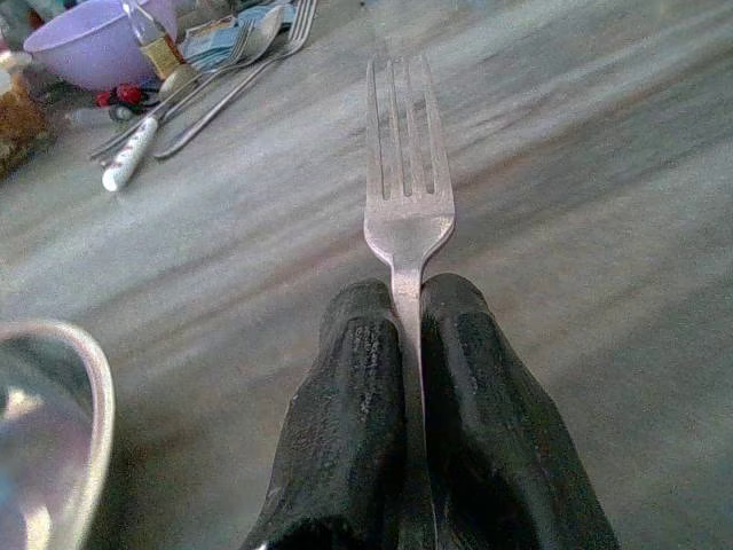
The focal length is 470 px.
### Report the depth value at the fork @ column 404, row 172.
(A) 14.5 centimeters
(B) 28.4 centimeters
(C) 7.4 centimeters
(A) 14.5 centimeters

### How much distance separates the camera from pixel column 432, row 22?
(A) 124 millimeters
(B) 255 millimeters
(B) 255 millimeters

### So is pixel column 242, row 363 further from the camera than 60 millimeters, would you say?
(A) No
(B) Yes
(B) Yes

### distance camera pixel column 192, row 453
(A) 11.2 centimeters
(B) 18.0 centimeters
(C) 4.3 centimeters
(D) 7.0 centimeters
(A) 11.2 centimeters

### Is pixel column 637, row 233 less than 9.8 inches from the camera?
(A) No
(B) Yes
(B) Yes

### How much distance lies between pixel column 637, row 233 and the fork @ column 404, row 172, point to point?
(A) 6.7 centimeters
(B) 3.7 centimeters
(A) 6.7 centimeters

